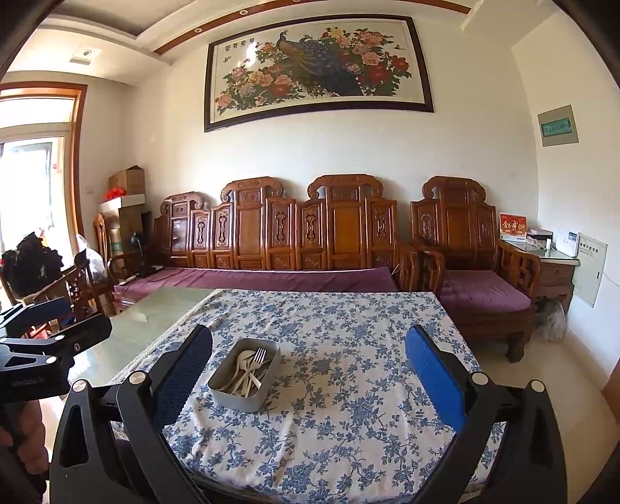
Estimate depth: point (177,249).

Point (177,249) sits about 75.7 in away.

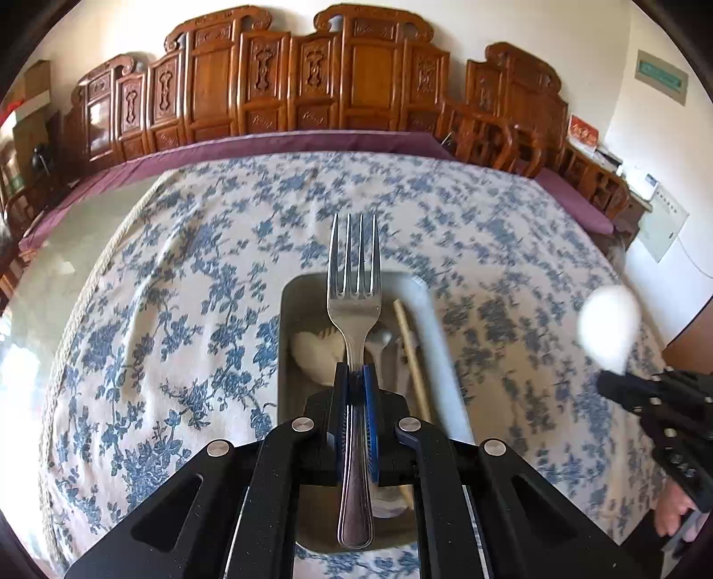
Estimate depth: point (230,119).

Point (230,119) sits about 36.0 in away.

